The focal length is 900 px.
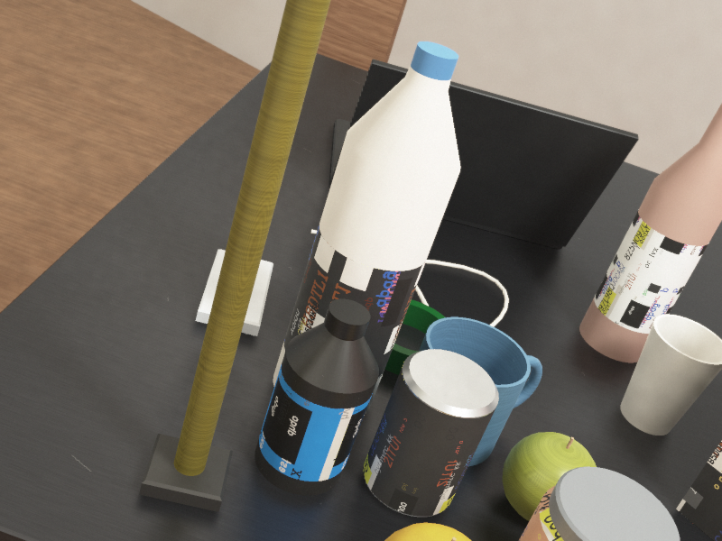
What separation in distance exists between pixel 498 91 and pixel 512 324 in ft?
8.212

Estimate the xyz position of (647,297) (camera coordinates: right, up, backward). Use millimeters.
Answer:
(292, -27, -917)

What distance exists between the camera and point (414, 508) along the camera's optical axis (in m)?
0.671

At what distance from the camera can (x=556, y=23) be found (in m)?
3.139

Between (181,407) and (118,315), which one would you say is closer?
(181,407)

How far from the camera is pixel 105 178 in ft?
9.033

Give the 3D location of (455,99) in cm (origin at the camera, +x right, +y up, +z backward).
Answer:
(10.3, 18.6, -98.1)

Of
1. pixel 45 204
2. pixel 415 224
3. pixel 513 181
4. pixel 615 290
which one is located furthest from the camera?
pixel 45 204

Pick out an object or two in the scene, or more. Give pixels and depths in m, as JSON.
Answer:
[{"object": "cup", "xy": [671, 373], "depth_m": 0.819}]

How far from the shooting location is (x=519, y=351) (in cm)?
75.6

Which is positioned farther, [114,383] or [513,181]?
[513,181]

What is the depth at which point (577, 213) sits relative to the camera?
1093 millimetres

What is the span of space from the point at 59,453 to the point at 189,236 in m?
0.333

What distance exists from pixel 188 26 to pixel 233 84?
55.7 centimetres

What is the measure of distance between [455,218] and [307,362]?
0.538m

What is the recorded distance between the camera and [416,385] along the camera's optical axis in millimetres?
635

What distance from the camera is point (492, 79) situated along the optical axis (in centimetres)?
333.1

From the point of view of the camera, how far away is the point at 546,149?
1022 mm
